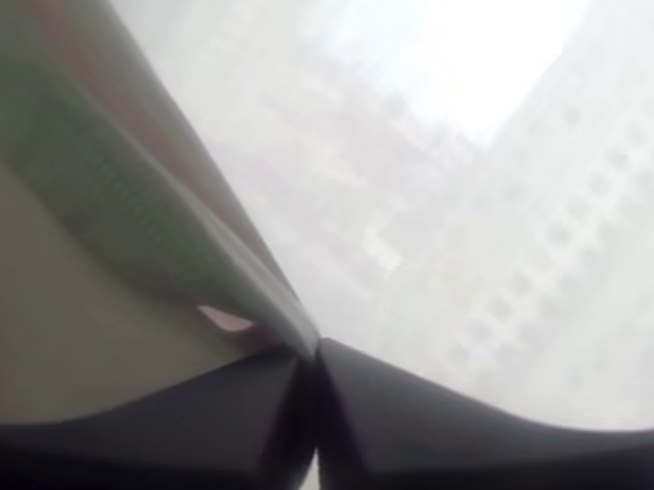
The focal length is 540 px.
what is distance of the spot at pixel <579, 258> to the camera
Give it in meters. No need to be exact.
Maybe 0.53 meters.
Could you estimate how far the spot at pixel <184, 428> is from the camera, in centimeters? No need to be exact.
Approximately 5 centimeters.
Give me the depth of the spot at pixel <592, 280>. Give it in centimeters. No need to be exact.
That's 53 centimeters.
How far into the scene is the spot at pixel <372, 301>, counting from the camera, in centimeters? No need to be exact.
Estimated at 60 centimeters.
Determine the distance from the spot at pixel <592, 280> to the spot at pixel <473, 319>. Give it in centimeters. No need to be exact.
Roughly 14 centimeters.
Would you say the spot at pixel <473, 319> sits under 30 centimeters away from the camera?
no
